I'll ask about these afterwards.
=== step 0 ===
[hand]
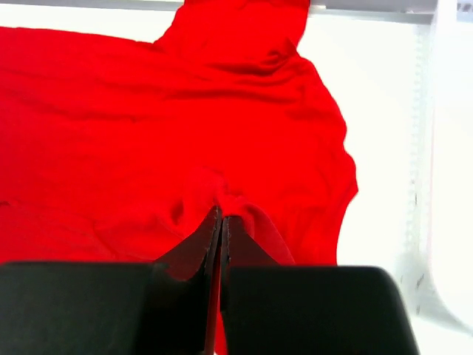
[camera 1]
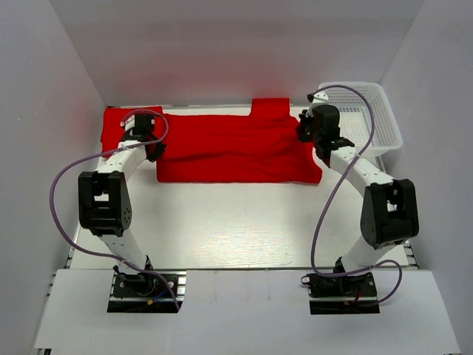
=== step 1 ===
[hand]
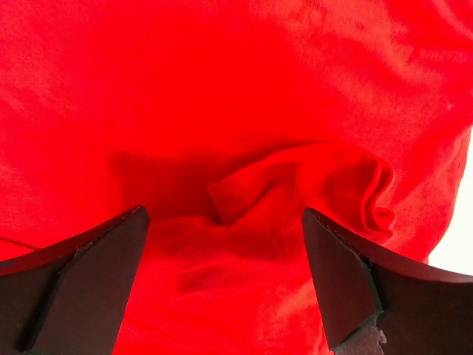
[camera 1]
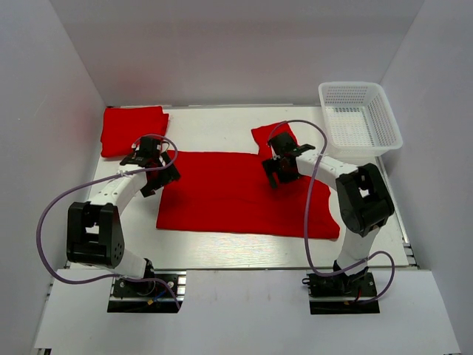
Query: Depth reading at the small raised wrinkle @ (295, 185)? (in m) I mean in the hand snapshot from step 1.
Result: 0.158
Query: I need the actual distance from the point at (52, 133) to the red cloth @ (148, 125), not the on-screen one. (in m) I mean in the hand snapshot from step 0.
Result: 0.127
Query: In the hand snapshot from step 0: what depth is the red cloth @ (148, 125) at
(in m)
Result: 0.343
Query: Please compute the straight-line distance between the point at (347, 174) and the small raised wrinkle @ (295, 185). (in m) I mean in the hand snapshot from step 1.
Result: 0.029
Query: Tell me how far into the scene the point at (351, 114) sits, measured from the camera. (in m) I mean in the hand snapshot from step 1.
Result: 0.151
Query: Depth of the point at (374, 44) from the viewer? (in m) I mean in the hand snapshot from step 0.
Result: 0.334
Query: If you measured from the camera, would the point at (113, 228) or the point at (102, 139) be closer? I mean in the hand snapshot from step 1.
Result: point at (113, 228)
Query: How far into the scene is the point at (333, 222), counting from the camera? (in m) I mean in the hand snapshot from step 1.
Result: 0.118
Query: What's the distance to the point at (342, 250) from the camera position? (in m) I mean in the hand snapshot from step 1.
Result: 0.095
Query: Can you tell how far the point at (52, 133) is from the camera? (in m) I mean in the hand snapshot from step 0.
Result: 0.359
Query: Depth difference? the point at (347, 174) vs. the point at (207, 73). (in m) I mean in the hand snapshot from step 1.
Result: 0.027
